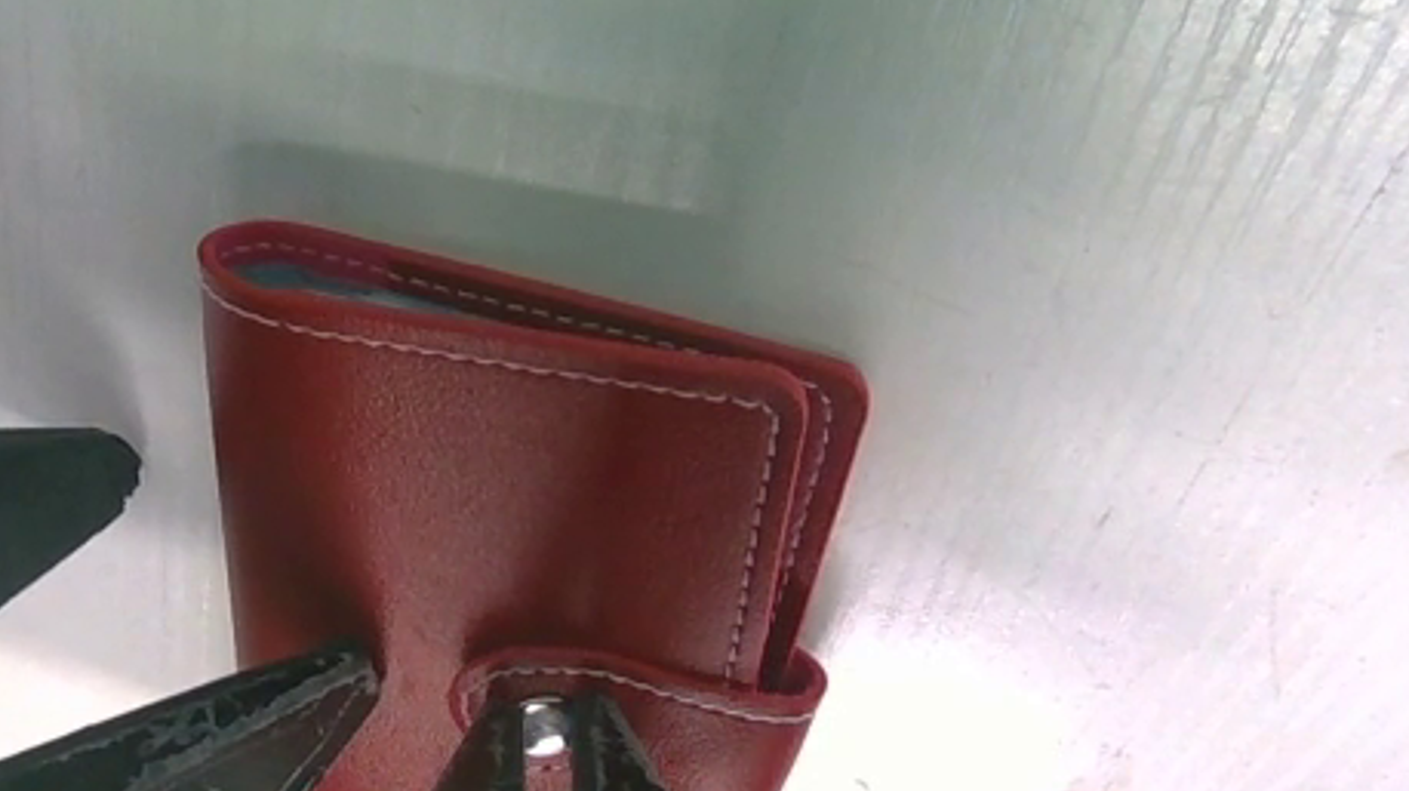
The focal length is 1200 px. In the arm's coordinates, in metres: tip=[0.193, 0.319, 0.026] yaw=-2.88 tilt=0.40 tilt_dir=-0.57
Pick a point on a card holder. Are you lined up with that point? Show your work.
Card holder: at (521, 484)
Spot straight below the gripper: (597, 618)
Offset right in the picture ≈ -0.004 m
Offset up in the picture ≈ 0.030 m
Picture right, in the arm's axes = (cos(yaw), sin(yaw)) = (cos(-2.88), sin(-2.88)) = (-0.966, -0.259)
Picture up, in the arm's axes = (-sin(yaw), cos(yaw)) = (0.259, -0.966)
Move = offset right × picture right + offset up × picture up = -0.004 × (-0.966, -0.259) + 0.030 × (0.259, -0.966) = (0.012, -0.028) m
Target = tip + move = (0.193, 0.319) + (0.012, -0.028) = (0.205, 0.291) m
Length of the move = √(0.012² + (-0.028)²) = 0.030 m
Lined up (within 0.02 m)? 0.030 ≥ 0.02, so no
